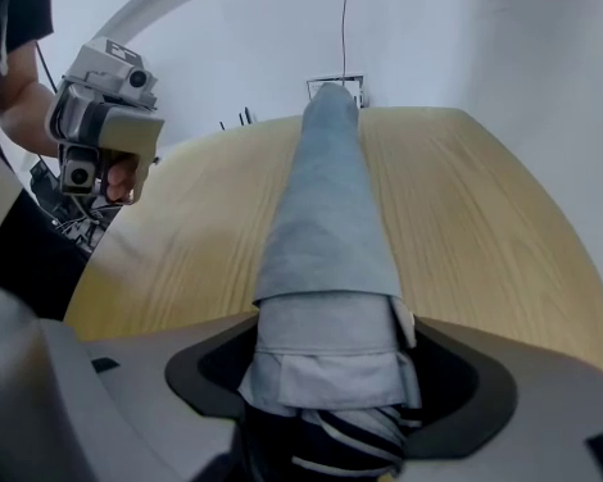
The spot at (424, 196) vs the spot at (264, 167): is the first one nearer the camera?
yes

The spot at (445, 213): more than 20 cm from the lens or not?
no

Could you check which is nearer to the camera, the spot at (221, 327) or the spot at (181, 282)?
spot at (221, 327)

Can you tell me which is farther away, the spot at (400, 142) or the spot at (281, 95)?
spot at (281, 95)

